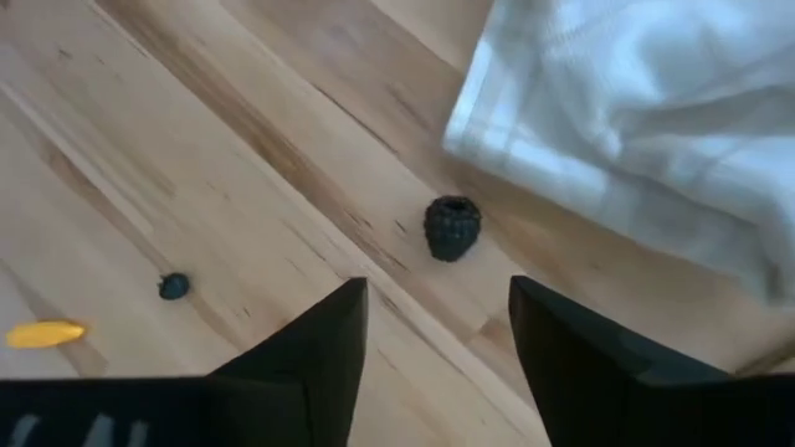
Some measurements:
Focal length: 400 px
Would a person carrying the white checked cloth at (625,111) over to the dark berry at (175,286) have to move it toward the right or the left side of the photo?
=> left
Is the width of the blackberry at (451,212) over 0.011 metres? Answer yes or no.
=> yes
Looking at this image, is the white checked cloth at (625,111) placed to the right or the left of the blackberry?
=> right
